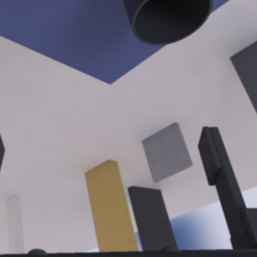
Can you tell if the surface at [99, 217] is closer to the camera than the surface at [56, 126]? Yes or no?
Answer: No
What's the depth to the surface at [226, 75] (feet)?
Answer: 6.4 ft
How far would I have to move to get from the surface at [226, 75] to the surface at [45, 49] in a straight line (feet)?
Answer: 5.2 ft
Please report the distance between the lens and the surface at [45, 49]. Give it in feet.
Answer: 1.6 ft
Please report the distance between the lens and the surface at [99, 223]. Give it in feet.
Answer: 8.4 ft
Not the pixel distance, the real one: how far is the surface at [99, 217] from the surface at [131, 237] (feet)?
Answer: 0.9 ft
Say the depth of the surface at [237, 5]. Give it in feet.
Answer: 4.8 ft
